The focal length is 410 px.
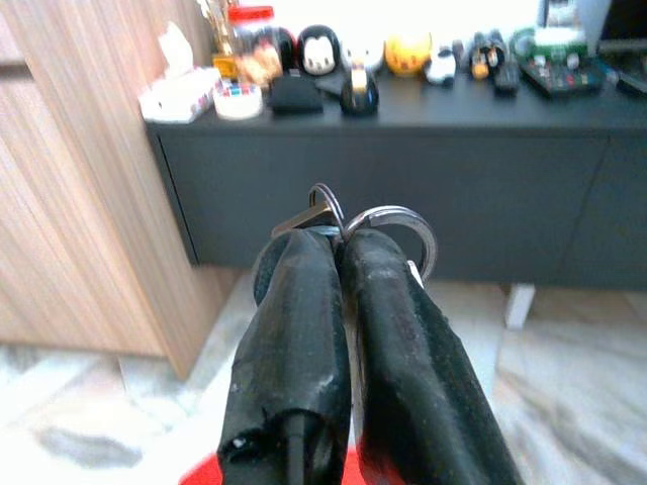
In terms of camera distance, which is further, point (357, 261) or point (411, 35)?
point (411, 35)

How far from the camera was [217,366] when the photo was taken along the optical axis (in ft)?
3.23

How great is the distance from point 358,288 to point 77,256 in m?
0.82

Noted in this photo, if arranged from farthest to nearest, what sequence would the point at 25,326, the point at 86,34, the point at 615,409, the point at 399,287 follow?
1. the point at 25,326
2. the point at 615,409
3. the point at 86,34
4. the point at 399,287

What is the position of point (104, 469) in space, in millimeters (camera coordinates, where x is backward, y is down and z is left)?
(-807, 467, 430)

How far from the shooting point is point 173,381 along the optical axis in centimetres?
95.7

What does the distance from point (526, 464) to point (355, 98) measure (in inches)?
29.50

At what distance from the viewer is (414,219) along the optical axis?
0.368 ft

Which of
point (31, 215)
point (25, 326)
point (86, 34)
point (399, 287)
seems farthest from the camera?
point (25, 326)

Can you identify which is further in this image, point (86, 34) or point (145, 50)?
point (145, 50)

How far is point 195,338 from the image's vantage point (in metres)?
0.98

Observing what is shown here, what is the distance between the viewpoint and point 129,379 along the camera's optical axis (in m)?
0.97

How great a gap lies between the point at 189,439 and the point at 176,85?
0.71 meters

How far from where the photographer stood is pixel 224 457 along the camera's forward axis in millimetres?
56

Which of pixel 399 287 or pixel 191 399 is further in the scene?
pixel 191 399

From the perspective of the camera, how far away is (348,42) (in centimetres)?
90.2

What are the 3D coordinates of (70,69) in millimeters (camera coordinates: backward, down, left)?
(-595, -246, 367)

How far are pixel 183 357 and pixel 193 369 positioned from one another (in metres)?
0.06

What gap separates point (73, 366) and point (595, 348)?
126.7 centimetres

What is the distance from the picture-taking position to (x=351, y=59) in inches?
35.75

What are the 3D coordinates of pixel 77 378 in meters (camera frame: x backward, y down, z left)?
(-0.984, 0.347, 0.591)

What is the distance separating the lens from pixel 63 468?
0.81 m

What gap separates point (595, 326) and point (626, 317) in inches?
3.48
